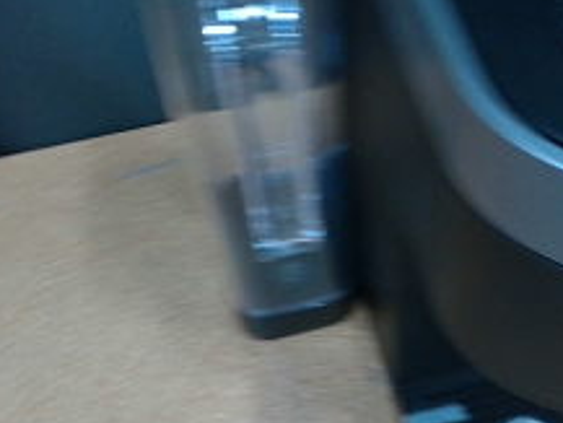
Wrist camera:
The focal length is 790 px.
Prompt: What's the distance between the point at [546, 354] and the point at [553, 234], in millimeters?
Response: 54

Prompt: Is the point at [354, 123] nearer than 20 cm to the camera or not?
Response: Nope.

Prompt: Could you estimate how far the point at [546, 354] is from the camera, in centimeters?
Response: 22.3

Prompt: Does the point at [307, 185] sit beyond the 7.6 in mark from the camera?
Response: Yep.

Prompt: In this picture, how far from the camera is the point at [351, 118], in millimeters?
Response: 360

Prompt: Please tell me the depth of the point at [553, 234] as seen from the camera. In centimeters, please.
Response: 18.5

